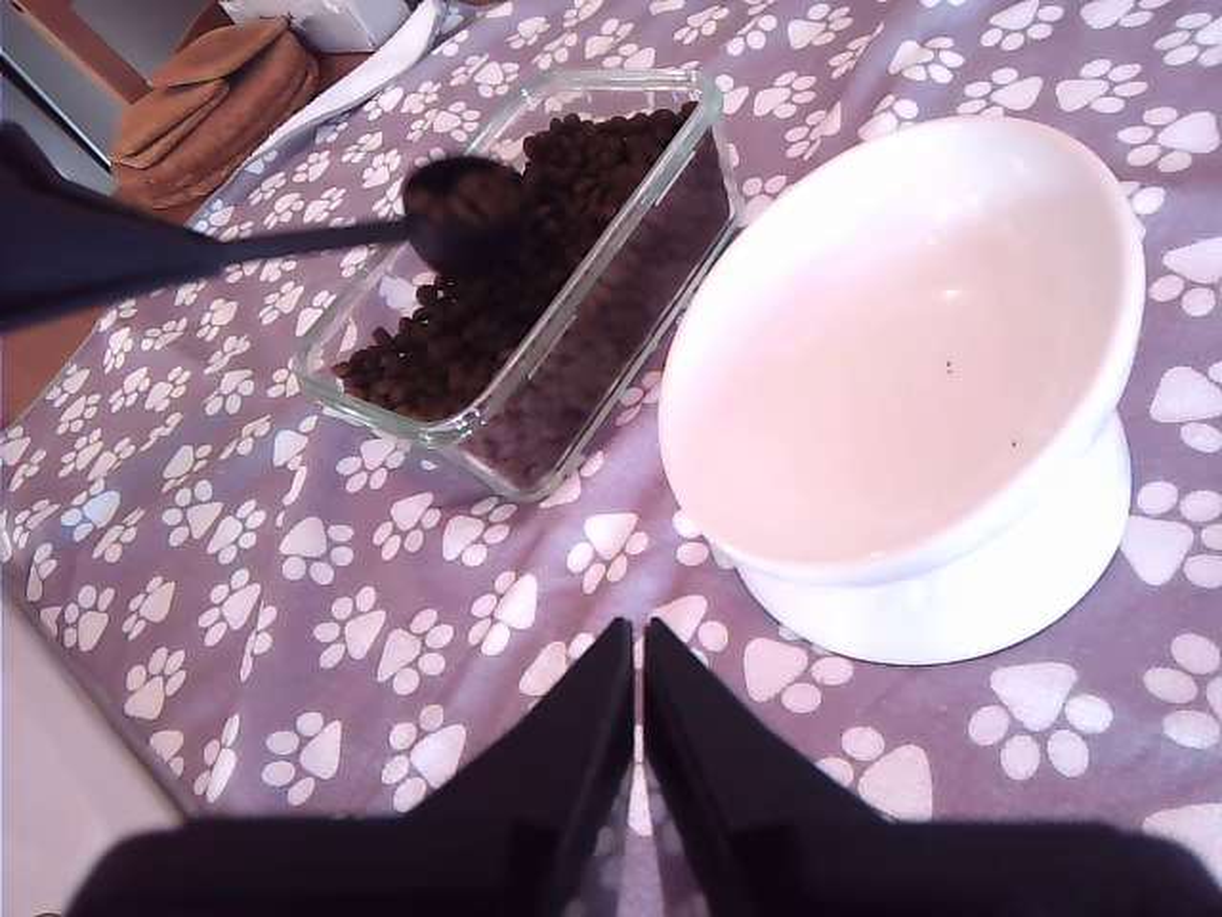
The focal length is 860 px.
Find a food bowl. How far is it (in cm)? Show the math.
Location: (898, 367)
Endpoints: (880, 660), (917, 126)
Size in pixels = sqrt((917 - 880)^2 + (660 - 126)^2) = 535 px
Real size ≈ 14.8 cm
Distance = focal length * real size / size in pixels = 860 * 14.8 / 535 = 23.8 cm
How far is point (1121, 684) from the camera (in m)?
0.216
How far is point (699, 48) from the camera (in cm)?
47.2
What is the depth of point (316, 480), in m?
0.398
